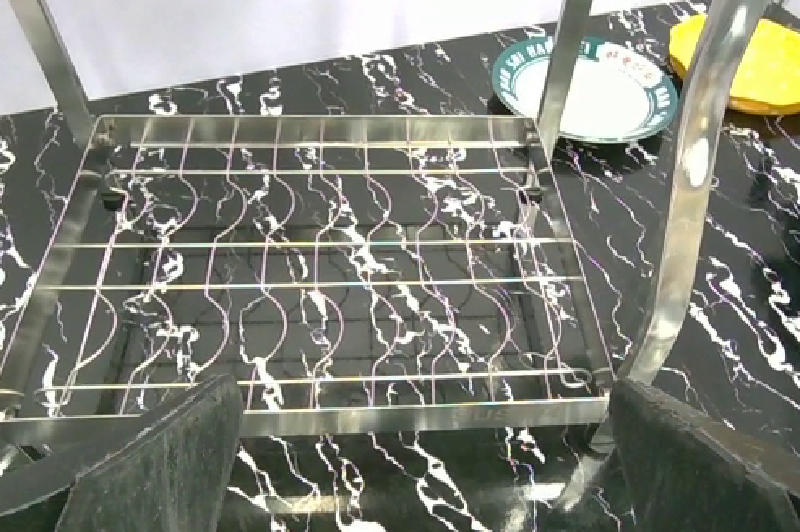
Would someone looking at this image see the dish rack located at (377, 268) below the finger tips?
No.
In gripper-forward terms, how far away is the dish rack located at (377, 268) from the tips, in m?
The dish rack located at (377, 268): 0.291 meters.
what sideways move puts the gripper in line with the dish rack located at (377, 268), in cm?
My estimate is 5.2 centimeters to the left.
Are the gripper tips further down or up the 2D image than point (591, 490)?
The gripper tips are further up in the 2D image.
